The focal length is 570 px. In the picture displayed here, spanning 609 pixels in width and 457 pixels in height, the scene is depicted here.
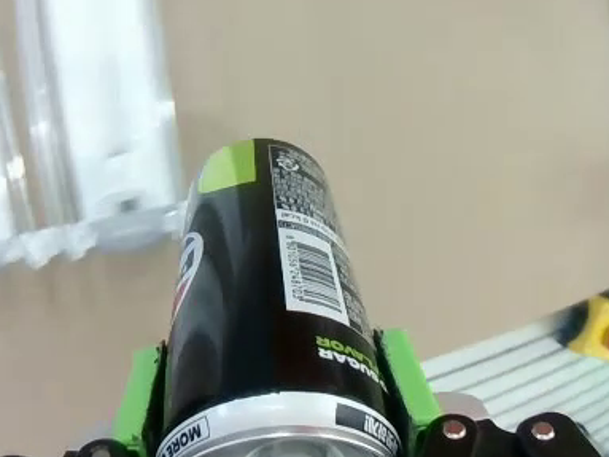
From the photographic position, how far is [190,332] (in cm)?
13.0

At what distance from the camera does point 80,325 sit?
40.4 cm

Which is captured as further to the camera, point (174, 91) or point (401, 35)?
point (401, 35)

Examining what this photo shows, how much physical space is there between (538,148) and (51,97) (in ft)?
1.339

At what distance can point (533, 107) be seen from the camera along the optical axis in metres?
0.481

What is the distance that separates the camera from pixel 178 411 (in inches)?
4.39

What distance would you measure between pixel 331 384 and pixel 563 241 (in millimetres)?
477

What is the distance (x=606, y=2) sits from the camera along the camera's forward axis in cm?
48.7

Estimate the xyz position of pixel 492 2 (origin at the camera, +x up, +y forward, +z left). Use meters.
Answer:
(0.191, 0.451, -0.164)

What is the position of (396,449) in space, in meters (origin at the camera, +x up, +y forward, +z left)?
(-0.045, 0.111, -0.019)

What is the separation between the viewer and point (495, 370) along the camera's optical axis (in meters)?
0.699

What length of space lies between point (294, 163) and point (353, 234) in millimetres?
264

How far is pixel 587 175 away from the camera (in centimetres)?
51.4

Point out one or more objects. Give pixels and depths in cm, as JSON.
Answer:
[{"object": "dispenser", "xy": [11, 83], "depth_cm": 35.5}, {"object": "can", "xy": [272, 339], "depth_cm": 11.9}]

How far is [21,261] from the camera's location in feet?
1.256

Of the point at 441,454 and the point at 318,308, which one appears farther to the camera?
the point at 318,308

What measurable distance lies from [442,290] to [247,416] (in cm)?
40.7

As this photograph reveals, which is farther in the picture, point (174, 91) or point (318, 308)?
point (174, 91)
